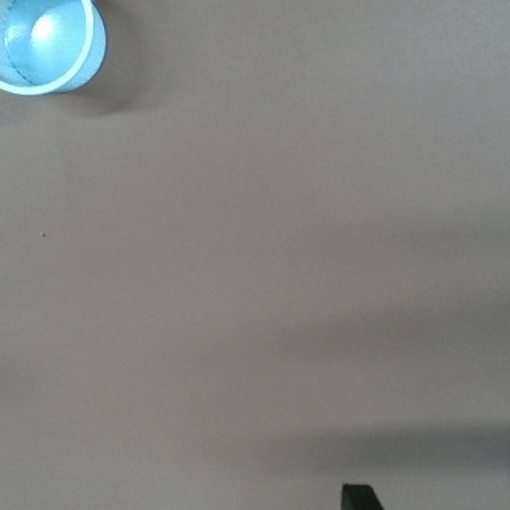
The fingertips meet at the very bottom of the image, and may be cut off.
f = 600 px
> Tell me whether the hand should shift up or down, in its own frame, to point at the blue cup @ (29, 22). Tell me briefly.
The gripper should go up.
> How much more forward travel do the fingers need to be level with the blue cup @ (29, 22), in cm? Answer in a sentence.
The remaining forward travel before the fingers are even with the blue cup @ (29, 22) is 33.1 cm.
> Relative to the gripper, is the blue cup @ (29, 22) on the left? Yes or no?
yes
